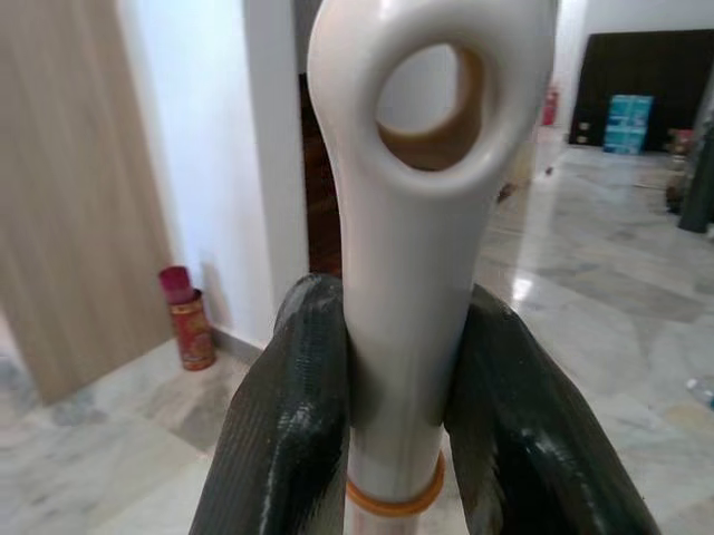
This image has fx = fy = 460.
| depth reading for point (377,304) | 6.7 centimeters |
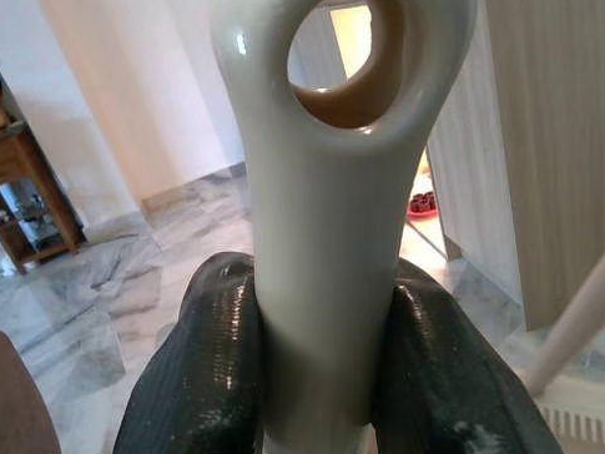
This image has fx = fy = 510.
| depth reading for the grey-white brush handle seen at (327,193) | 6.3 centimeters |
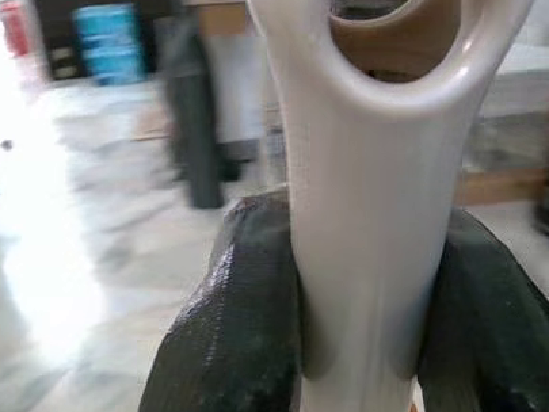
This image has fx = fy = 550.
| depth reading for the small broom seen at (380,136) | 5.8 centimeters |
